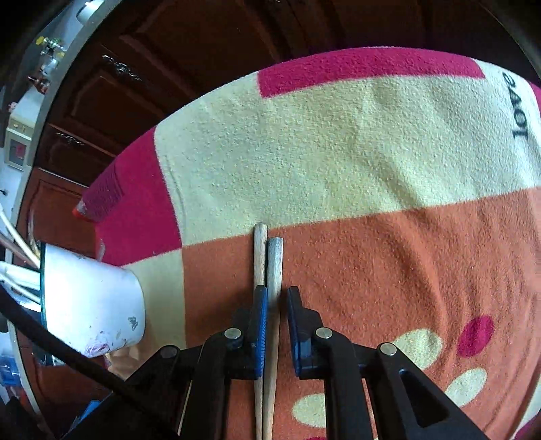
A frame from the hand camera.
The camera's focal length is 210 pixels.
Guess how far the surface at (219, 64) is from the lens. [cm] 37.5
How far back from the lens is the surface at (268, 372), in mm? 118
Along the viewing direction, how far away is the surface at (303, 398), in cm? 11.0
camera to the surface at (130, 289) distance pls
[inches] 6.8
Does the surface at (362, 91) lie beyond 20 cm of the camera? no
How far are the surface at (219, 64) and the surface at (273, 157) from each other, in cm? 48.9
